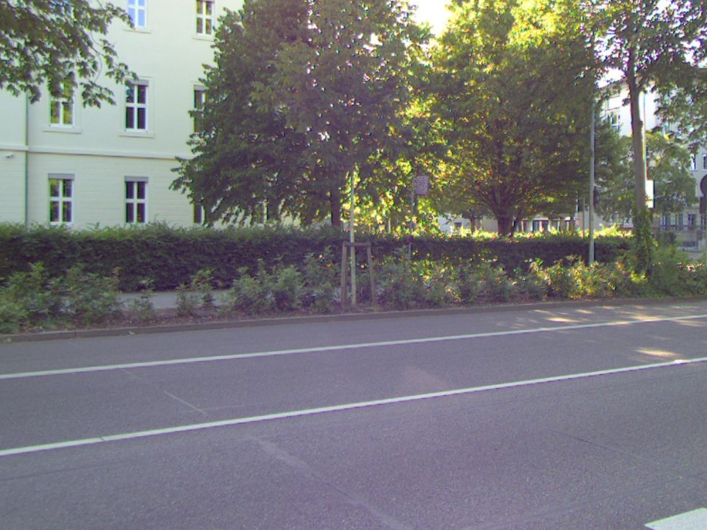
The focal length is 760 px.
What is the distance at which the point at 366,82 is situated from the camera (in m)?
15.7

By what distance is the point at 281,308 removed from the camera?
13808mm

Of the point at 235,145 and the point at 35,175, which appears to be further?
the point at 35,175

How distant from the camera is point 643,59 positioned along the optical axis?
1742cm

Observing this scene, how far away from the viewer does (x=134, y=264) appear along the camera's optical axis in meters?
18.3

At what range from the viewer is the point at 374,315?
13.5m

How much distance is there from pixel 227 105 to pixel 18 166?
39.5 ft

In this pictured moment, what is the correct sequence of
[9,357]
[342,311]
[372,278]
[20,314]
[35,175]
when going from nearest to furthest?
[9,357], [20,314], [342,311], [372,278], [35,175]

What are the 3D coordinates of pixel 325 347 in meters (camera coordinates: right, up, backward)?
(-0.35, -0.99, -9.66)

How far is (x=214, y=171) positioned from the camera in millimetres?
23803

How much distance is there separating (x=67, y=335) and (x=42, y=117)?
22794 mm

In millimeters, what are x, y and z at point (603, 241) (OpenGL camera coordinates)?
(8739, 812, -26361)

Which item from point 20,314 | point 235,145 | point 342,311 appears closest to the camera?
point 20,314

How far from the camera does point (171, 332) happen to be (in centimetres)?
1140

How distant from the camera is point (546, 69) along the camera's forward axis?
19746mm

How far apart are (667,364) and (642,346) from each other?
4.53 ft

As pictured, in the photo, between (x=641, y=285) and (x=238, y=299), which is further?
(x=641, y=285)

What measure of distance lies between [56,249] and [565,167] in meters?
17.0

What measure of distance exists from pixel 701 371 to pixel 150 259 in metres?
13.8

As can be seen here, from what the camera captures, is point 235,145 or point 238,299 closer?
point 238,299

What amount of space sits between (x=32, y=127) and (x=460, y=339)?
25909 millimetres

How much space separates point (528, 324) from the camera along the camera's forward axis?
1199 centimetres

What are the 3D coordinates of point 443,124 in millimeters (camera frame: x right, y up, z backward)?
(2808, 4224, -23528)
